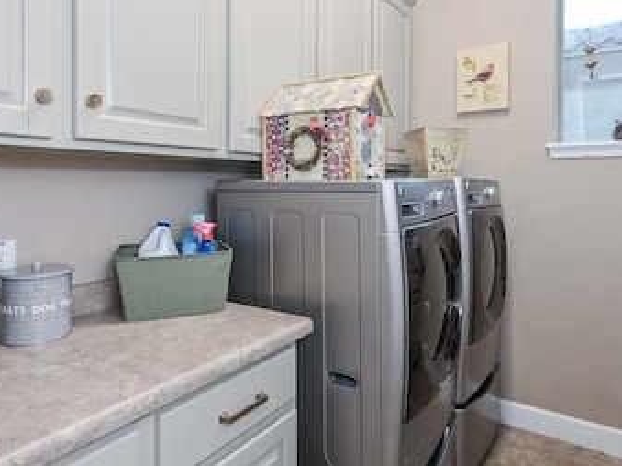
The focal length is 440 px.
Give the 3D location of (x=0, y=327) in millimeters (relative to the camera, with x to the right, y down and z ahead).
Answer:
(-729, 213, 1057)

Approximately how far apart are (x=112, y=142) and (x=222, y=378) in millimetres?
624

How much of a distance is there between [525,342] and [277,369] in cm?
172

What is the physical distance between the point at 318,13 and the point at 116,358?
4.75 ft

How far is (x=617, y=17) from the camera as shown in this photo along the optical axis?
206 centimetres

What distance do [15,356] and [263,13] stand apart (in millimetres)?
1227

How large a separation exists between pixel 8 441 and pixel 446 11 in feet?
8.57

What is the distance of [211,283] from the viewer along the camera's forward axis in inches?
49.4

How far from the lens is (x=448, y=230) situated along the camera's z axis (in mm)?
1512

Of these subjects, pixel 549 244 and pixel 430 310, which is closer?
pixel 430 310

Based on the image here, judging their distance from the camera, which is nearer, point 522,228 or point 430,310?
point 430,310

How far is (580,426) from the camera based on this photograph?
223cm

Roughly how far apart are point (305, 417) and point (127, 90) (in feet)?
3.44

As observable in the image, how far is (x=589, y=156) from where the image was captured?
2070mm

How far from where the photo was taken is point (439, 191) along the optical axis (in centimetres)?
144

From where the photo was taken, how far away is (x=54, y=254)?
124 cm

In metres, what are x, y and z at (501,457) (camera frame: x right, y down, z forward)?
(0.89, 1.02, 2.17)

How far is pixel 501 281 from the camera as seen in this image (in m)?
2.09

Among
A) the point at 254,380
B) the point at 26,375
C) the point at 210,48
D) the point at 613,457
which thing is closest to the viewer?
the point at 26,375

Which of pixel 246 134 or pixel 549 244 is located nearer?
pixel 246 134

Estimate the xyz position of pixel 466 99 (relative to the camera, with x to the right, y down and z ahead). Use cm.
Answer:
(86, -75, 235)

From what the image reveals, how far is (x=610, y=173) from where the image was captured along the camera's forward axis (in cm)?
204

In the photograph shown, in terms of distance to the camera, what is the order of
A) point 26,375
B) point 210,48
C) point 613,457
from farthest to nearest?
point 613,457, point 210,48, point 26,375
